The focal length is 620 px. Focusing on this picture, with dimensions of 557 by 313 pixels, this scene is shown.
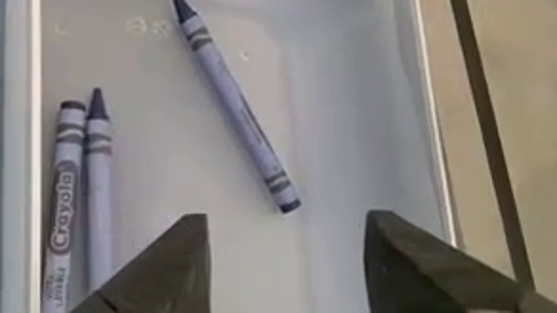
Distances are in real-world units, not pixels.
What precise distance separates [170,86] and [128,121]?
0.071 ft

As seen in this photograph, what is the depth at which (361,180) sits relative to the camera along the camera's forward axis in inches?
8.82

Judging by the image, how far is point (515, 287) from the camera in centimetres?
7.7

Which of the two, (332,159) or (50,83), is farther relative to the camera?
(332,159)

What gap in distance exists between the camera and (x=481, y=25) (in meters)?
1.829

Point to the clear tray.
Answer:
(42, 29)

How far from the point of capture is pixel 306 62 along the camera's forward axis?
24.8 centimetres

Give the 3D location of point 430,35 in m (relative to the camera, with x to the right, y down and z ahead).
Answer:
(0.398, -0.323, 1.690)

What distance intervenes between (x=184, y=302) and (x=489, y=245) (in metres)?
1.662

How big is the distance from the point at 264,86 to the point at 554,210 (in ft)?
5.787

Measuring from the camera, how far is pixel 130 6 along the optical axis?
220 millimetres

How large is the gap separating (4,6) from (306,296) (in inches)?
5.77

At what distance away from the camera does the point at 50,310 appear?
0.179m

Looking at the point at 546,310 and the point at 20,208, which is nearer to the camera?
the point at 546,310

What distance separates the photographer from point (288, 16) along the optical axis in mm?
247

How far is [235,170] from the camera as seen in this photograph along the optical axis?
0.231 m

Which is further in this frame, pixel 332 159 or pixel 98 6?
pixel 332 159

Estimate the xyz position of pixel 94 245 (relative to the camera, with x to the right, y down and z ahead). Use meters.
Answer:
(-0.059, 0.028, 0.193)
